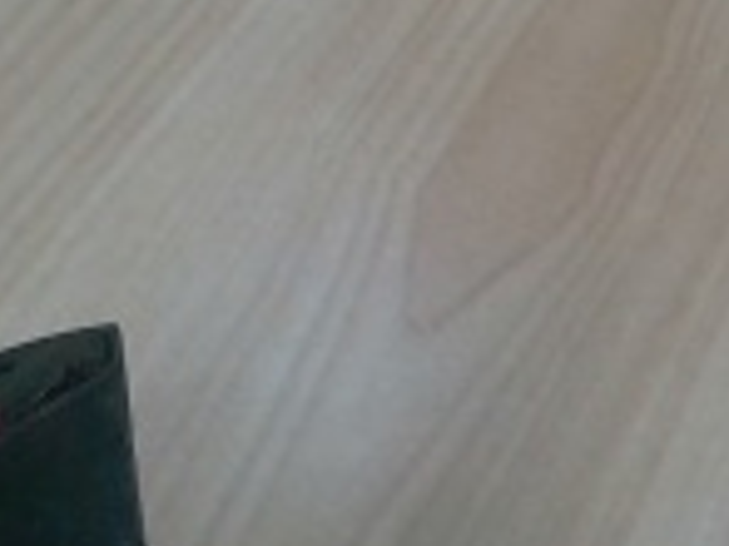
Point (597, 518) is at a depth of 12.7 cm.
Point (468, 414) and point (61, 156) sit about 7.6 cm from each other.
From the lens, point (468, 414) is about 13.8 cm away.
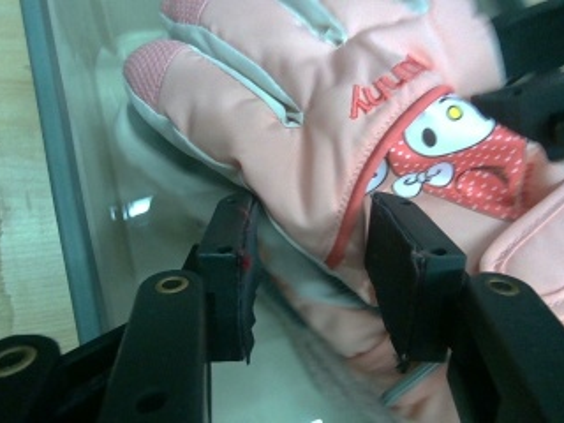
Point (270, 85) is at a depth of 10.4 cm.
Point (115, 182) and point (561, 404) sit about 16.6 cm from each other.
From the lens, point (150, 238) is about 16.4 cm away.
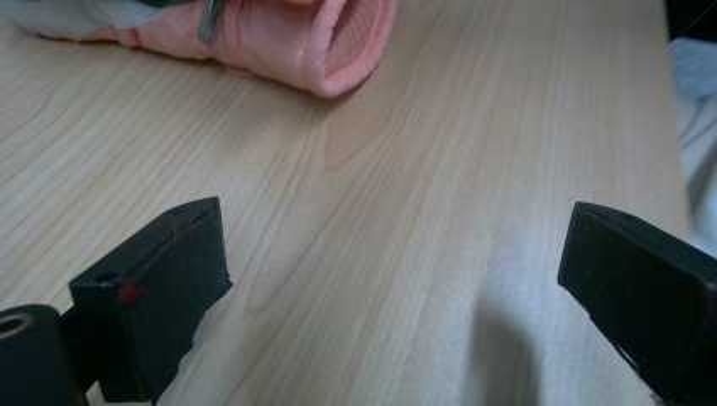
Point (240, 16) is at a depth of 14.2 cm.
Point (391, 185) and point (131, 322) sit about 9.6 cm from each other.
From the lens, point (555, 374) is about 10.2 cm away.
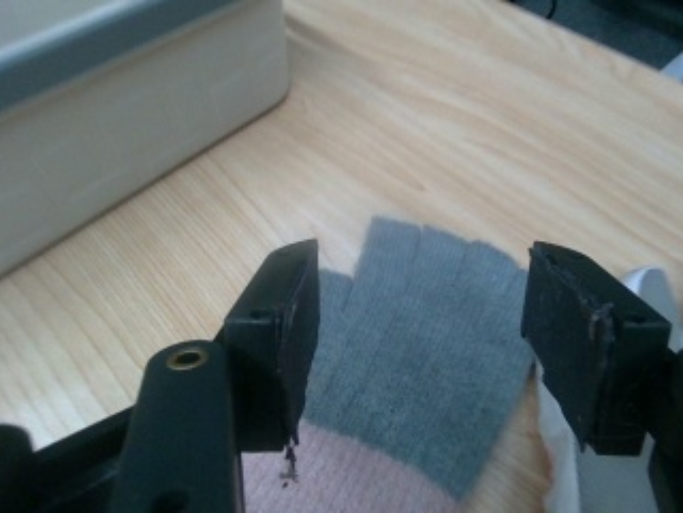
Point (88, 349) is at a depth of 20.3 cm.
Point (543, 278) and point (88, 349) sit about 18.8 cm from each other.
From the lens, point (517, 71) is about 29.7 cm away.
